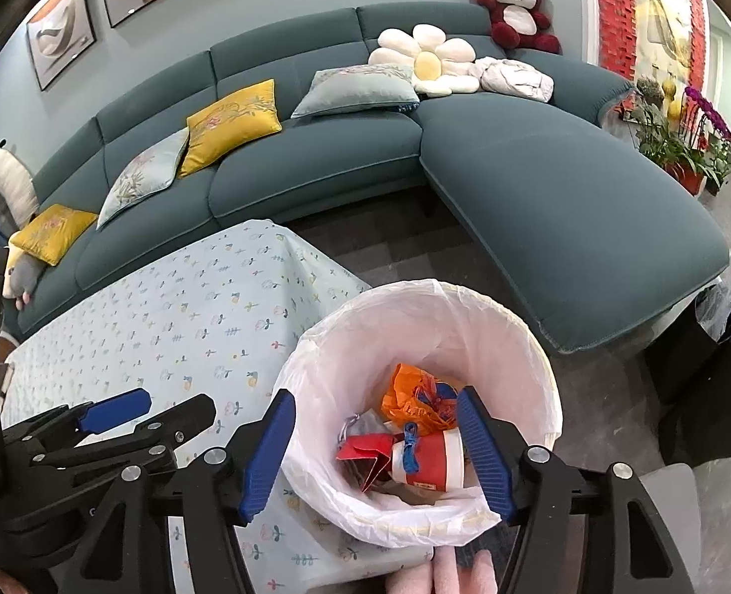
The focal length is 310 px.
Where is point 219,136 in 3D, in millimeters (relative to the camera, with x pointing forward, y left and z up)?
(920, 526, 586)

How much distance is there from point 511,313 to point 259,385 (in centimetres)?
26.9

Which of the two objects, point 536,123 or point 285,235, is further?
point 536,123

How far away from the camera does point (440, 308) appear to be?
1.077ft

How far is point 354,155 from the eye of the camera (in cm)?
86.0

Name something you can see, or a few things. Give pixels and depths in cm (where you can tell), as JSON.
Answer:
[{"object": "crumpled orange bag", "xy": [409, 396], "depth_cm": 37.2}, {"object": "white liner", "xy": [334, 371], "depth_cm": 32.5}, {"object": "bin", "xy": [539, 381], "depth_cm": 24.2}, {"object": "teal sofa", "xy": [549, 181], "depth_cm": 52.6}, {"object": "red folded carton", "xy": [369, 454], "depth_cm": 30.5}, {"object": "blue string", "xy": [412, 444]}]

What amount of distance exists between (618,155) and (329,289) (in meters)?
0.852

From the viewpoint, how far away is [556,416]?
209 mm

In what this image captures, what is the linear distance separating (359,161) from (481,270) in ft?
1.662

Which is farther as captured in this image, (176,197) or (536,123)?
(176,197)

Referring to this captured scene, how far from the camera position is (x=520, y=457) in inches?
2.86

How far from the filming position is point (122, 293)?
0.491m

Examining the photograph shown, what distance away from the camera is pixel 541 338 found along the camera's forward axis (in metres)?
0.450

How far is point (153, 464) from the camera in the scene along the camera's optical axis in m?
0.073

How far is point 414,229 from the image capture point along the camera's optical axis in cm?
112.4

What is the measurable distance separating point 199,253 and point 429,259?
28.48 inches

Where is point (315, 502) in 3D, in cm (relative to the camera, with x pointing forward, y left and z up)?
(18.8, 3.8, -14.9)

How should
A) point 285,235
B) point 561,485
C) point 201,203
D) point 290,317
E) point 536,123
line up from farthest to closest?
point 201,203 → point 536,123 → point 285,235 → point 290,317 → point 561,485
